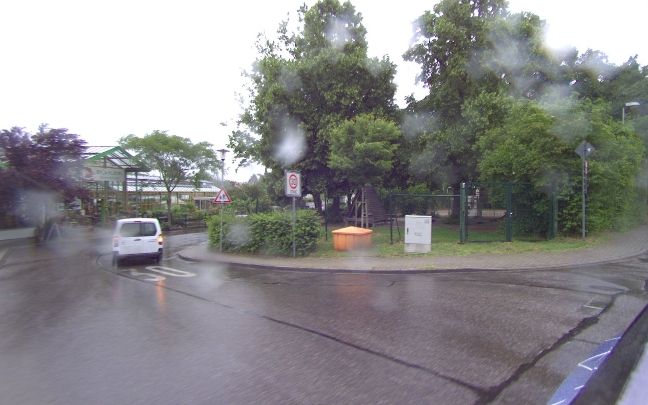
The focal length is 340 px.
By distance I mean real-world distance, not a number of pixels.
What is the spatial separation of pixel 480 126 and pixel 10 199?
24.5m

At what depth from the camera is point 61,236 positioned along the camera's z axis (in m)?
23.2

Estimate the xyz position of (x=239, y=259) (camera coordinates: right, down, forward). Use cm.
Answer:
(-308, 224, 1284)

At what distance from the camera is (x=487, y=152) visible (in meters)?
15.9

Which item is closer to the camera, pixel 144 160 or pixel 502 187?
pixel 502 187

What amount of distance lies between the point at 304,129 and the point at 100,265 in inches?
450

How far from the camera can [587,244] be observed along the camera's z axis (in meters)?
10.3

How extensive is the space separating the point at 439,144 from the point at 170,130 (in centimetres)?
2350

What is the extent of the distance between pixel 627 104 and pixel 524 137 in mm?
12082

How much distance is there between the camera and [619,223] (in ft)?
47.1

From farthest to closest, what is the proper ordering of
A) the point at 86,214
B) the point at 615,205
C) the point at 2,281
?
the point at 86,214
the point at 615,205
the point at 2,281

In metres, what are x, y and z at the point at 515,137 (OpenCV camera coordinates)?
(7.36, -2.21, 12.56)

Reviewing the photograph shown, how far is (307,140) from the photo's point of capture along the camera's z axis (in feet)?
65.3

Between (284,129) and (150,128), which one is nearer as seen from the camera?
(284,129)

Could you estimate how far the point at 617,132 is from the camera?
41.0 ft

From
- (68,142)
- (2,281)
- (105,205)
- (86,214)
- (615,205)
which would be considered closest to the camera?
(2,281)

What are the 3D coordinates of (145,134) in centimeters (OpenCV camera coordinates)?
(-1488, -530, 2866)

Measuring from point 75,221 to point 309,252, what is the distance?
66.3 ft

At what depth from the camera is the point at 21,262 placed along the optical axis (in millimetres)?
13840

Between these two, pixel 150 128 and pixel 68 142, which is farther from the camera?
pixel 150 128

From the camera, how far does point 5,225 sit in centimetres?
2130

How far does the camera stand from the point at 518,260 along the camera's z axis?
8693mm

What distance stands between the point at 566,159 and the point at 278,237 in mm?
10509
